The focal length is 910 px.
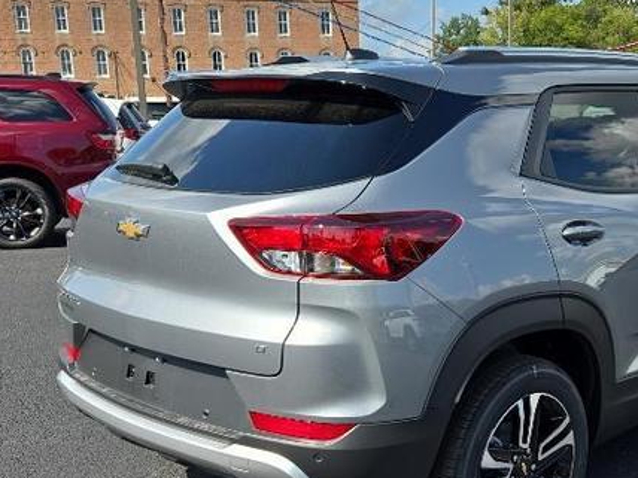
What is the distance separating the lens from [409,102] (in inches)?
115

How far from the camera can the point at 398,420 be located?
2.59 metres

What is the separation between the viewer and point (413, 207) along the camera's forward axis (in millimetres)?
2688

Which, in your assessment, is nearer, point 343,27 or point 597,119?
point 597,119

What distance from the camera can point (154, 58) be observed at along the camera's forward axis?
7656cm

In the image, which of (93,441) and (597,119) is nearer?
(597,119)

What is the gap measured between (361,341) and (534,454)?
0.89 m

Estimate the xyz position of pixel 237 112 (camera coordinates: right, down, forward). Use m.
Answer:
(-0.27, -0.43, 3.26)

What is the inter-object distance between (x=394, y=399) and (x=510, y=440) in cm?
60

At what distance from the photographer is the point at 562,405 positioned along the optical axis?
10.0 feet

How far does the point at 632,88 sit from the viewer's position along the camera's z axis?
3.59 m

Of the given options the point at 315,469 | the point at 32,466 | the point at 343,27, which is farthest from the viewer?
the point at 343,27

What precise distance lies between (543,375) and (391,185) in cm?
84

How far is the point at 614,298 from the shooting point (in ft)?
10.4

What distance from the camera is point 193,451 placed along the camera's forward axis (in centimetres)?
284

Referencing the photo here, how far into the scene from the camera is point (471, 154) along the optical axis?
292 centimetres

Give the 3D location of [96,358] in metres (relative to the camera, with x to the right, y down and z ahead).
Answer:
(-0.77, 0.42, 3.32)

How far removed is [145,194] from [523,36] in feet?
234

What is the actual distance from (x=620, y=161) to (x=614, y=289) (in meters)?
0.55

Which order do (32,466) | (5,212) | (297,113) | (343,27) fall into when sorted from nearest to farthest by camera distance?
(297,113) < (32,466) < (343,27) < (5,212)

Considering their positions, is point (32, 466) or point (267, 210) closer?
point (267, 210)

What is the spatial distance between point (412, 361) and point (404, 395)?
0.10 meters

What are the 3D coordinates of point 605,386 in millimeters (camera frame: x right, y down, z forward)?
(1046, 535, 3204)
